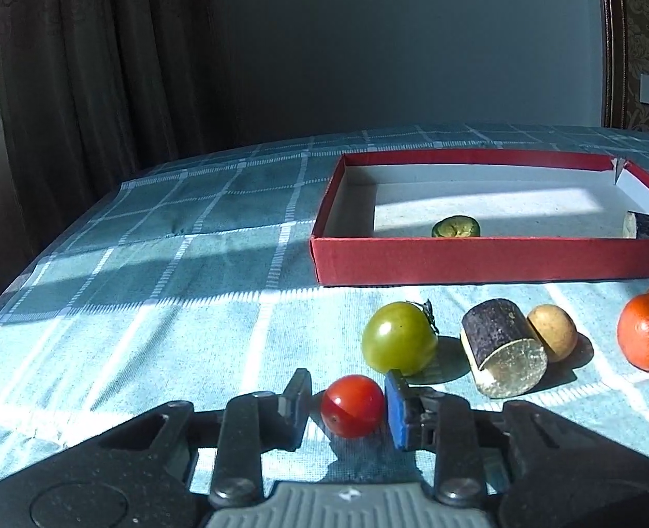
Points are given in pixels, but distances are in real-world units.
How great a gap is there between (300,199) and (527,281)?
234 millimetres

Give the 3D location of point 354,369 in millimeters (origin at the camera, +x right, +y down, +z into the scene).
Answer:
(14, 51, 181)

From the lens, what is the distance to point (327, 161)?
19.26 inches

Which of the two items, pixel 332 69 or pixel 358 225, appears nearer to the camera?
pixel 358 225

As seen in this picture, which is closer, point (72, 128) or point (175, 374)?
point (175, 374)

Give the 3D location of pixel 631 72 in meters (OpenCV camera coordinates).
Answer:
(0.859, -0.568, 0.738)

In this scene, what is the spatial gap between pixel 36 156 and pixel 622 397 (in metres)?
0.987

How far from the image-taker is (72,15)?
57.0 cm

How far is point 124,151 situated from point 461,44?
0.967 meters

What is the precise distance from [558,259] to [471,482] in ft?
0.635

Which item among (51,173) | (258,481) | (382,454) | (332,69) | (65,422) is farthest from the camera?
(332,69)

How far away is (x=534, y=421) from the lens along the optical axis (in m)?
0.075

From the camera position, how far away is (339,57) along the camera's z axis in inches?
42.94

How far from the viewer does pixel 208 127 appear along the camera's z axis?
3.948ft

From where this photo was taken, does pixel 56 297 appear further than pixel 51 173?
No

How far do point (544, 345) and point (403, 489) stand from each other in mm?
132

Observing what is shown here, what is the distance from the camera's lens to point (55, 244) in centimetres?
41.2

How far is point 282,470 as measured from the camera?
0.451 ft

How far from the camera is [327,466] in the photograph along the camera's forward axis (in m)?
0.137

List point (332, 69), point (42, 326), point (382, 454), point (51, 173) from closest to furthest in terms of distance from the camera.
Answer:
point (382, 454) → point (42, 326) → point (51, 173) → point (332, 69)

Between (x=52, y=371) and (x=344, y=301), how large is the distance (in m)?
0.201

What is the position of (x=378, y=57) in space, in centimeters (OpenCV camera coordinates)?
(15.5, -63.7, 105.9)

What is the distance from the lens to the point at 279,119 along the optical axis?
4.110 feet
